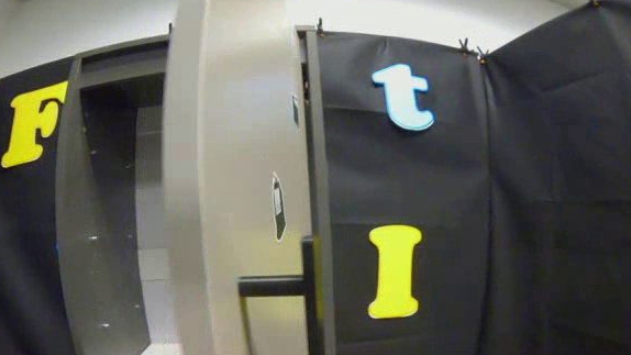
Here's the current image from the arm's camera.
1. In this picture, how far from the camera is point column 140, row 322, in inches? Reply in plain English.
The estimated depth of point column 140, row 322 from the camera is 24.2 in.
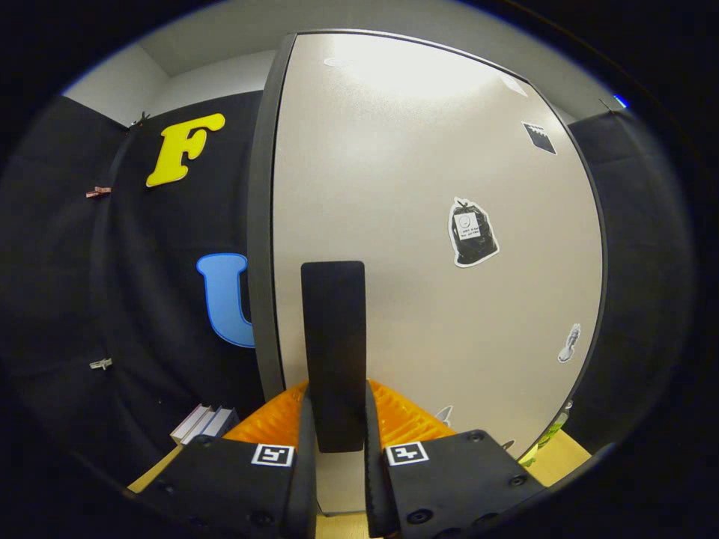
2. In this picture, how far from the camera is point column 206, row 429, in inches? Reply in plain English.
The estimated depth of point column 206, row 429 from the camera is 10.6 in.
